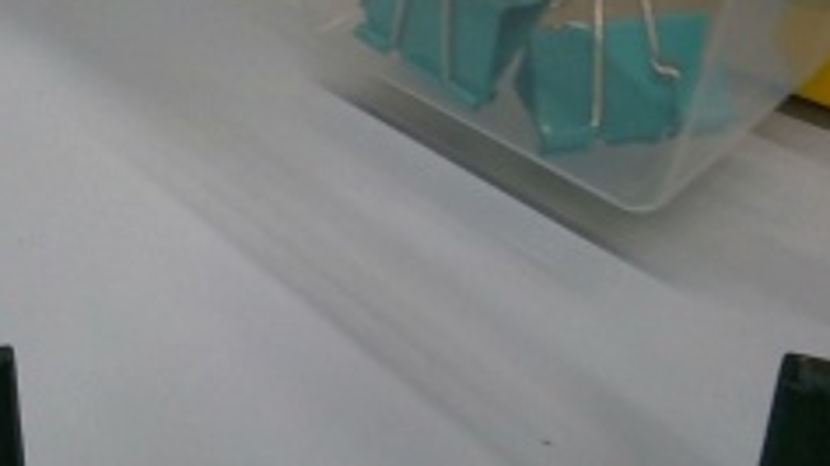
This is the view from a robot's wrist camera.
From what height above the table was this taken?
The camera is at 13.6 cm.
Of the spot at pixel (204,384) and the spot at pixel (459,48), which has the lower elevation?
It's the spot at pixel (204,384).
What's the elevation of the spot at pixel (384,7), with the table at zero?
It's 3.4 cm up.
